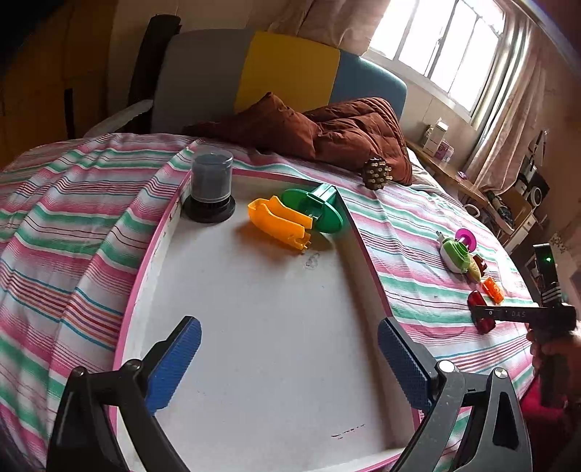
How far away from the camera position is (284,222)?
208 mm

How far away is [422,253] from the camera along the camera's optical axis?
0.310 m

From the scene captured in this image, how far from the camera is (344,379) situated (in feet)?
0.472

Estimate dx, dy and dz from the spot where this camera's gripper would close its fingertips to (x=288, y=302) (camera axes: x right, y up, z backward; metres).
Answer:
(0.000, -0.005, -0.050)

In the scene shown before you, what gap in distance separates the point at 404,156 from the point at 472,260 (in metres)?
0.323

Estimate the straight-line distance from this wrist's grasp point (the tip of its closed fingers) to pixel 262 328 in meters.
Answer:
0.040

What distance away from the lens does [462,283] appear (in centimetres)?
29.4

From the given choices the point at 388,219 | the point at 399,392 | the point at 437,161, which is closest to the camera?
the point at 399,392

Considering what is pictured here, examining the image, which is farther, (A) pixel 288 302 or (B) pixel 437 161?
(B) pixel 437 161

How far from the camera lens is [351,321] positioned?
0.181 metres

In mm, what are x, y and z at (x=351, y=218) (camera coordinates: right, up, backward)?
(70, 39, -239)

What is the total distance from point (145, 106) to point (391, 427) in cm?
111.1

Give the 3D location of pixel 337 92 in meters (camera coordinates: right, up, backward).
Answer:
(0.206, 0.680, -0.740)

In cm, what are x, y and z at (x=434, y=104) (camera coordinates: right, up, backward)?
(95.4, 98.5, -97.9)

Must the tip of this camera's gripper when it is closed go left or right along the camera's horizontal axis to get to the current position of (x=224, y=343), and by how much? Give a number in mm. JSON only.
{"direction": "left", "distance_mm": 45}

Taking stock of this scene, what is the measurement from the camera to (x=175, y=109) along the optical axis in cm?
70.5

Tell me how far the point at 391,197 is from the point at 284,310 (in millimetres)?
360

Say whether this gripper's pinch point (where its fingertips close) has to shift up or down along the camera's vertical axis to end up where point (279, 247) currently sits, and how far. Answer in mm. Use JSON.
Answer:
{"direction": "up", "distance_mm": 41}

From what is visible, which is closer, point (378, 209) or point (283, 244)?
point (283, 244)

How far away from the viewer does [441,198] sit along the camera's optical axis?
1.768ft

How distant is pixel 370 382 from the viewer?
145mm

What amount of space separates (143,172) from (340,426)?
0.373 meters

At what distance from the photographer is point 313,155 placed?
1.264ft

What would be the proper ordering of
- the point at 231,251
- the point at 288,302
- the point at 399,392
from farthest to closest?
the point at 231,251
the point at 288,302
the point at 399,392

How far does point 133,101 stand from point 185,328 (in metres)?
1.151

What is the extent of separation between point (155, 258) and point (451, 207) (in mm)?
713

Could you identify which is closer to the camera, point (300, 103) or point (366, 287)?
point (366, 287)
